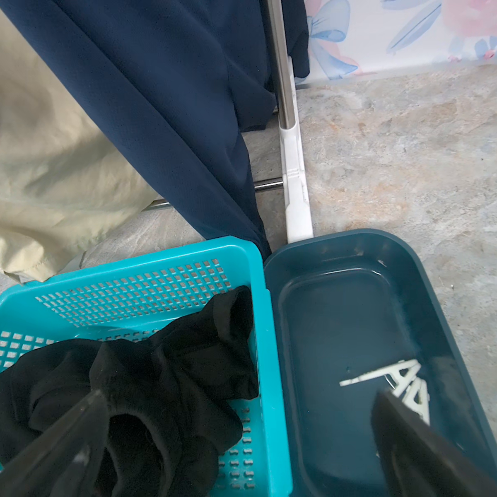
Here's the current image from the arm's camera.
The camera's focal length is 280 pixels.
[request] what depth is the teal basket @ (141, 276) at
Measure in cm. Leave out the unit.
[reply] 33.0
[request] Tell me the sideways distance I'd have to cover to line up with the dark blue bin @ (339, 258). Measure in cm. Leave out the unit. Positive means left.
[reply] -11.0
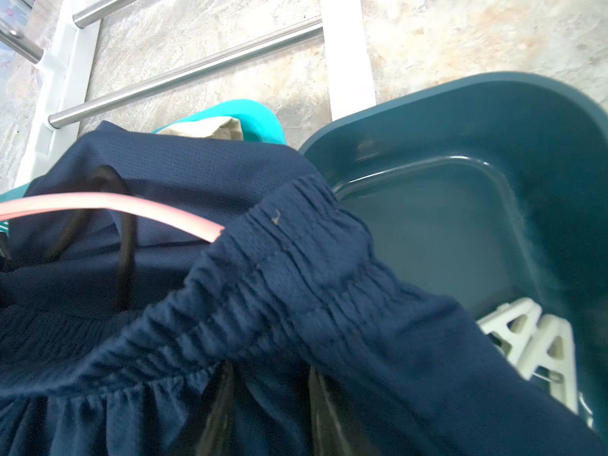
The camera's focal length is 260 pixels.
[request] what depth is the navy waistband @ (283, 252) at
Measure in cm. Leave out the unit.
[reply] 7.7
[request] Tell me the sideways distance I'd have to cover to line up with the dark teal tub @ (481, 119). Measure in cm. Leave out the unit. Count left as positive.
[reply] -13.2
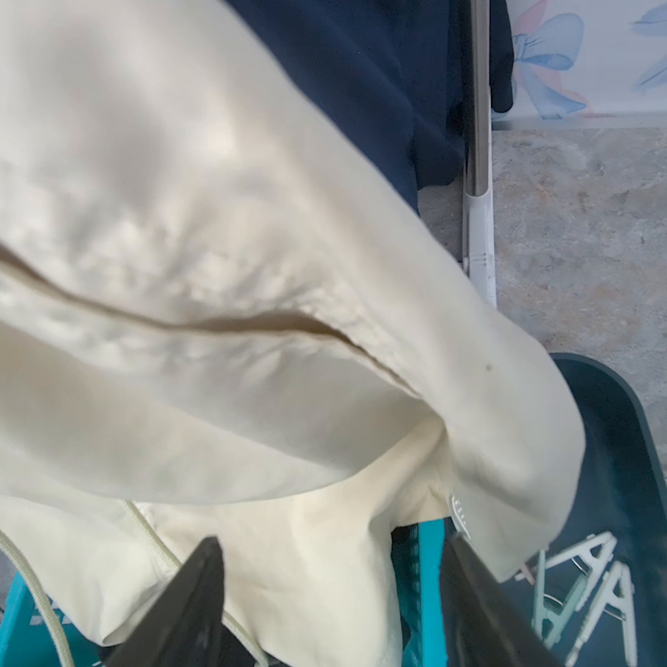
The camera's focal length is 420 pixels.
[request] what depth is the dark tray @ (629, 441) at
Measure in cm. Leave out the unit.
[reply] 32.0
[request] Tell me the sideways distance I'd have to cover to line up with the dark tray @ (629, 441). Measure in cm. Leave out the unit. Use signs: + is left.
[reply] -21.9
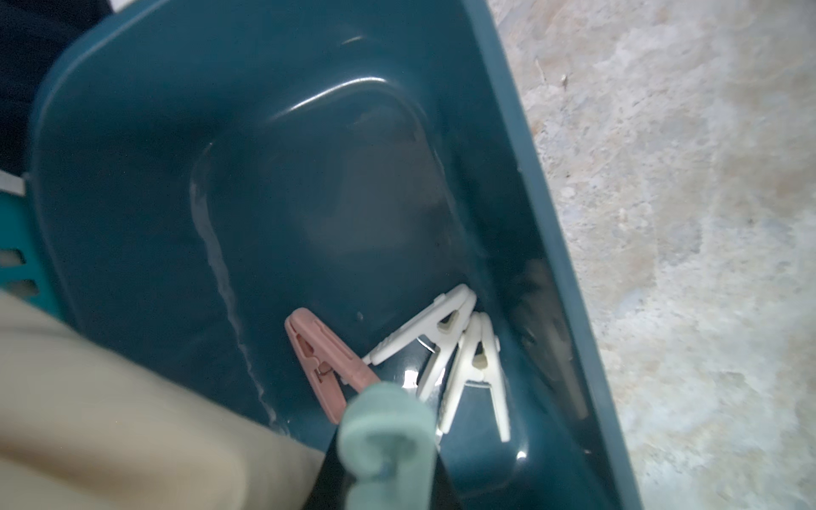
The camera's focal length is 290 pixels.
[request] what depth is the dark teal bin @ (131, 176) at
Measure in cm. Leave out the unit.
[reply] 12.7
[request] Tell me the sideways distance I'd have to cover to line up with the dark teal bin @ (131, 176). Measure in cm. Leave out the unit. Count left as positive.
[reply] 11.6
